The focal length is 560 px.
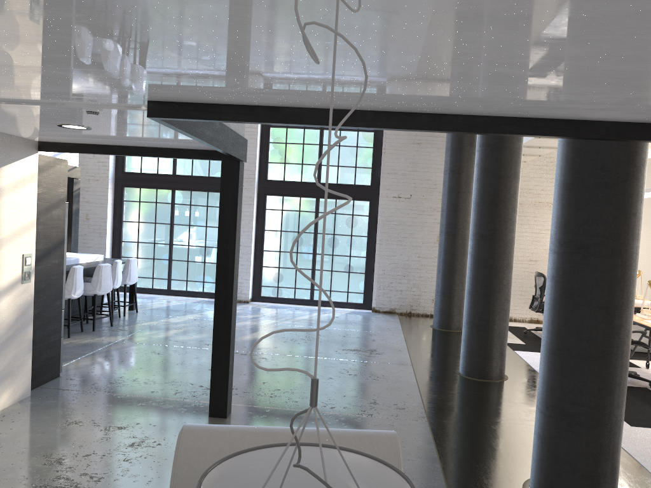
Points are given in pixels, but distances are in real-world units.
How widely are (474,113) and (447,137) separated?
23.8 ft

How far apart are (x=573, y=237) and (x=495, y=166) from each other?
10.2ft

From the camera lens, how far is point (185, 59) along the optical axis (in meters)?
2.03

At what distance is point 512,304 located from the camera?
10.9m

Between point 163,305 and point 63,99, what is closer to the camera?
point 63,99

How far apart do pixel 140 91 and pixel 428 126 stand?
1374mm

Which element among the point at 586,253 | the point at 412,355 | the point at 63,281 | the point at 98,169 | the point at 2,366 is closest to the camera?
the point at 586,253

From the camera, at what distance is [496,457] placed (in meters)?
4.33

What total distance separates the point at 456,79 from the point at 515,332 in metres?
8.55

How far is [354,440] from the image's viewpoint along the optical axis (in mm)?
2529

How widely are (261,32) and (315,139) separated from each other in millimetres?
9863

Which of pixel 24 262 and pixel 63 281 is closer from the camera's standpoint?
pixel 24 262

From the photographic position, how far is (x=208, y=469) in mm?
874

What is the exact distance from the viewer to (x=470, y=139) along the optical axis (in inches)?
373

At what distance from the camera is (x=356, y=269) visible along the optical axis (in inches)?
452

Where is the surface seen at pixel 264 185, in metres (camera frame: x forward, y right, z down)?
(11.48, -1.25, -1.36)

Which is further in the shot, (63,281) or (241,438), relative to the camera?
(63,281)

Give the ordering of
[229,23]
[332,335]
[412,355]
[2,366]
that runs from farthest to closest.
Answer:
[332,335] > [412,355] > [2,366] > [229,23]

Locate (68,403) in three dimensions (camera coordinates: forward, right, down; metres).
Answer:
(4.95, -2.26, 1.33)

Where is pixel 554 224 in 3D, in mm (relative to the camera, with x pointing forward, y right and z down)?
(3652, 1481, -182)

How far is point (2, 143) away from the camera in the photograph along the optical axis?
4504 millimetres

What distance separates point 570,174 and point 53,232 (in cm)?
458

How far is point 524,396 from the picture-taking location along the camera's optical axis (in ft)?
19.8
